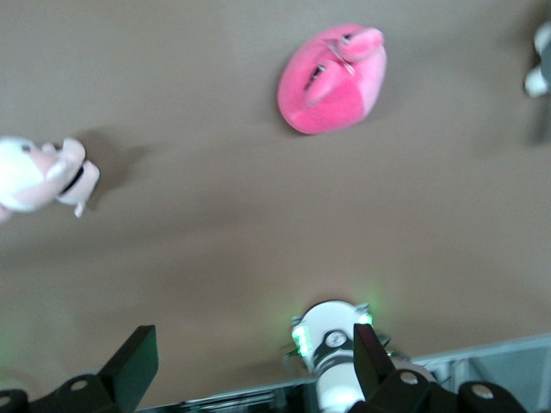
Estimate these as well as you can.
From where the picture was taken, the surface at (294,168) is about 67.2 centimetres away.
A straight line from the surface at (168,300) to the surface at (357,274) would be 45.0 centimetres long.
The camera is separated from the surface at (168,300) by 78.8 centimetres.
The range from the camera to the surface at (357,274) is 76.8 centimetres.
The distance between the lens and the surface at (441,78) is 61.2 centimetres.
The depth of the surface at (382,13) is 57.2 centimetres.
